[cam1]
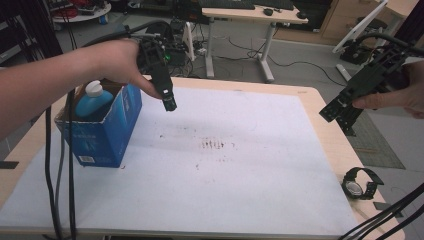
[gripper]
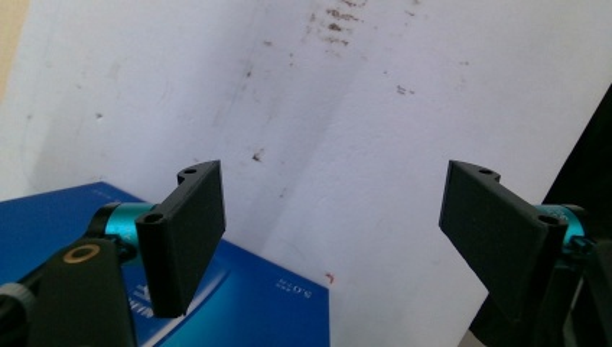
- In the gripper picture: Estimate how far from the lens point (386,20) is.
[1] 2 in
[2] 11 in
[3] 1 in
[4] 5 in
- 2
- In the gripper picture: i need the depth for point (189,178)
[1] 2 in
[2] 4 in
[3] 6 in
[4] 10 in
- 2
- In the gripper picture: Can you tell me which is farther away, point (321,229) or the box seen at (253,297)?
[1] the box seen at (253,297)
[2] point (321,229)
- 2
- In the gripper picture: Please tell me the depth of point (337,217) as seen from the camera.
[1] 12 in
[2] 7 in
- 1
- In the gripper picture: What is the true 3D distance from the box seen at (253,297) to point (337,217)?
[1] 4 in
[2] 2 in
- 1
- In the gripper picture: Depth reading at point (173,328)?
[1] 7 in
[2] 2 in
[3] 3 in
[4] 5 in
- 1
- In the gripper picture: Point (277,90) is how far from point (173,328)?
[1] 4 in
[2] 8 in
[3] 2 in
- 2
